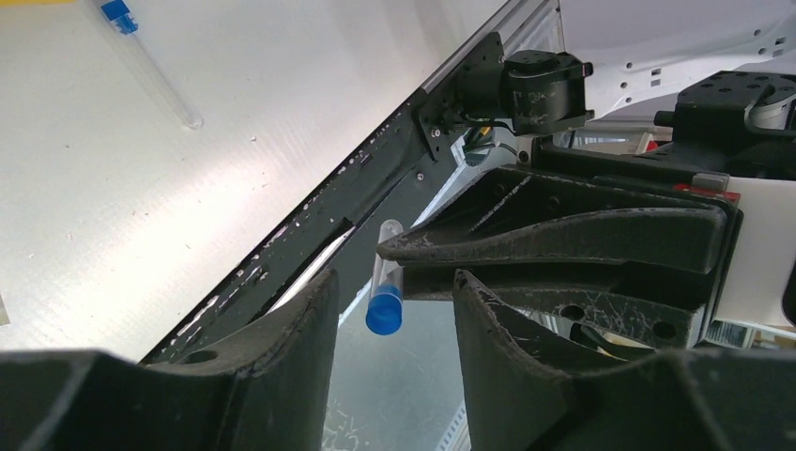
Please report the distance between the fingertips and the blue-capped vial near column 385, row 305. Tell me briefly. The blue-capped vial near column 385, row 305 sits 0.013 m from the gripper's fingertips.
